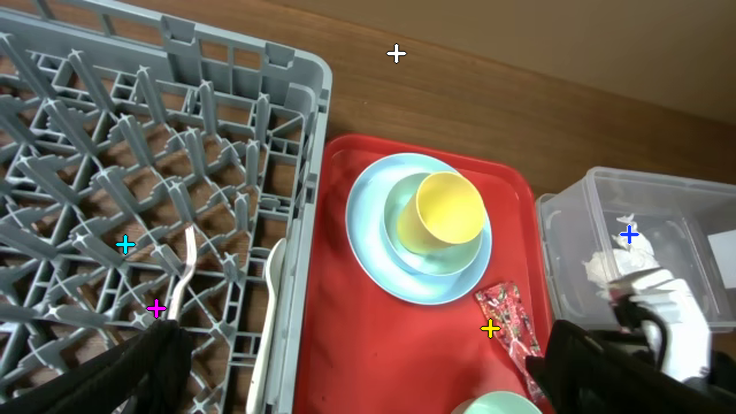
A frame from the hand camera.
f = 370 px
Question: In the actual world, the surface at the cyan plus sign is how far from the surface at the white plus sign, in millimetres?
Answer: 437 millimeters

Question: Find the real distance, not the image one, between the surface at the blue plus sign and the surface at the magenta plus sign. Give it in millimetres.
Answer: 608 millimeters

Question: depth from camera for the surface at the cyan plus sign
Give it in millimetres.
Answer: 352 millimeters

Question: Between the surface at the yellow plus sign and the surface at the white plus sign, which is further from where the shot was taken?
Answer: The surface at the white plus sign

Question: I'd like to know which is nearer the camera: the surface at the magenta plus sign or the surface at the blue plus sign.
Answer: The surface at the magenta plus sign

